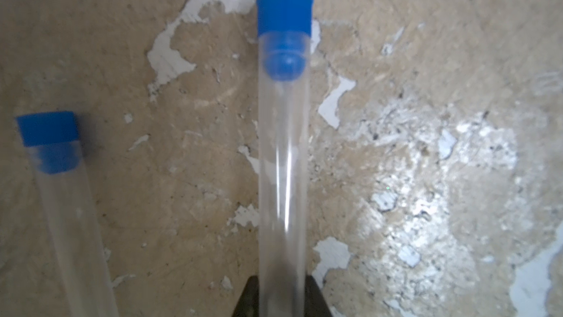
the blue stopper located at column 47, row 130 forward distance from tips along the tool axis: 1.8 cm.
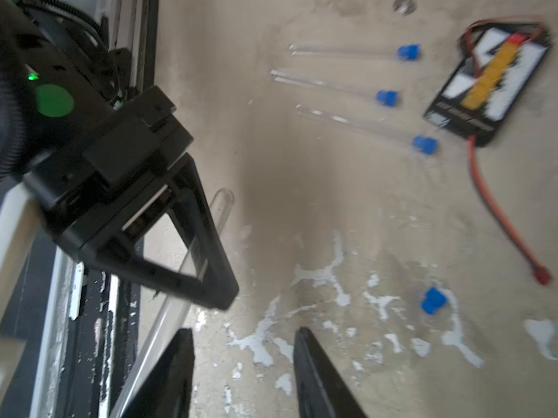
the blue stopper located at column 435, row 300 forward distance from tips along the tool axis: 12.3 cm.
